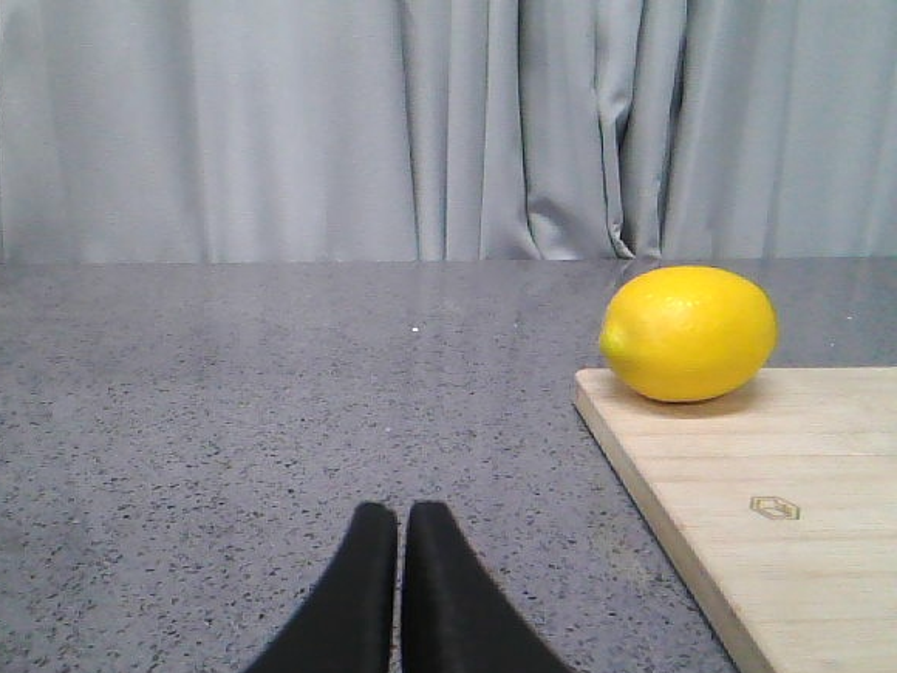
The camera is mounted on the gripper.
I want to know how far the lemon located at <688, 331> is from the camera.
The lemon located at <688, 331> sits about 340 mm away.
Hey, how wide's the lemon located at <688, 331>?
I'd say 81 mm.
